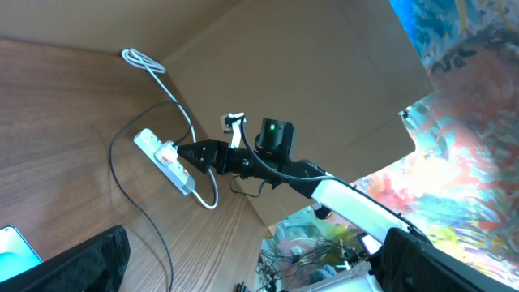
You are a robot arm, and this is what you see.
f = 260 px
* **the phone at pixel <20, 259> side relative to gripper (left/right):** left
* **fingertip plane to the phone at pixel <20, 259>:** 161 mm
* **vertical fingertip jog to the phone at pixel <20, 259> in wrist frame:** down by 200 mm
